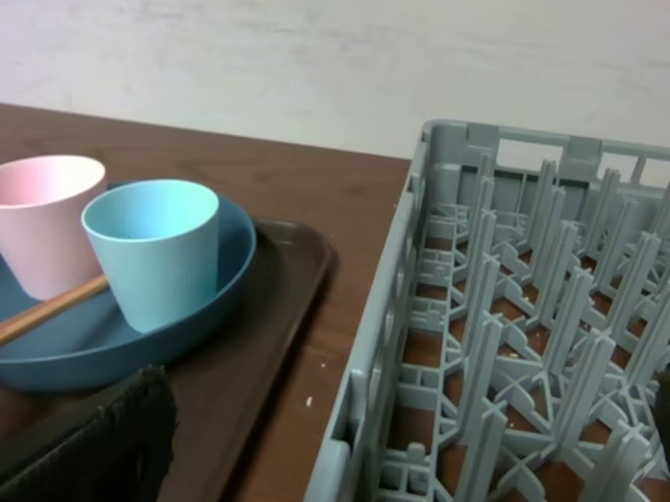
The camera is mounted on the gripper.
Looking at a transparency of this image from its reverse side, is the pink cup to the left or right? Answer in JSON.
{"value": "right"}
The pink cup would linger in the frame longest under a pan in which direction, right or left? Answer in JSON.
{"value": "left"}
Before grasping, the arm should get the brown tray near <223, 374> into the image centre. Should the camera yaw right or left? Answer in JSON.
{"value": "left"}
